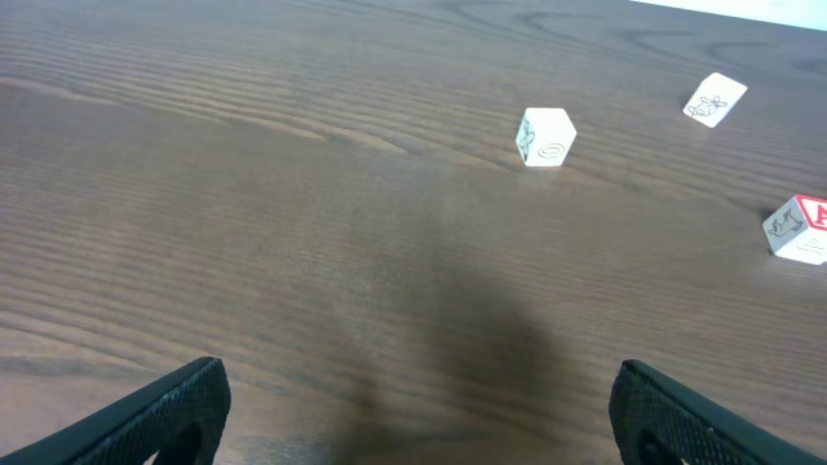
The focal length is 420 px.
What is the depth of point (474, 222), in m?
0.275
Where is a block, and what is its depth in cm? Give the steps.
Pixel: (547, 133)
Edge pixels: (517, 136), (574, 136)
Size in pixels = 574 - 517 = 57 px
Physical size: about 4.1 cm
Distance from the camera = focal length * physical size / size in pixels = 420 * 4.1 / 57 = 30.2 cm
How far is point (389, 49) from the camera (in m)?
0.395
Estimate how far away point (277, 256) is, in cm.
24.6
